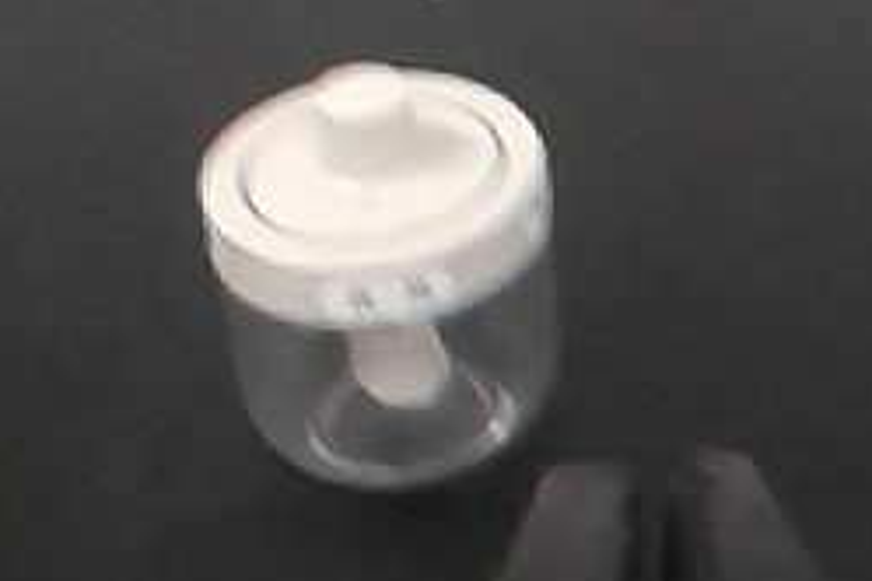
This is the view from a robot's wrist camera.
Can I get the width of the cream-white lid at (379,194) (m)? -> 0.081 meters
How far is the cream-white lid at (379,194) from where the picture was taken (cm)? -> 39.7 centimeters
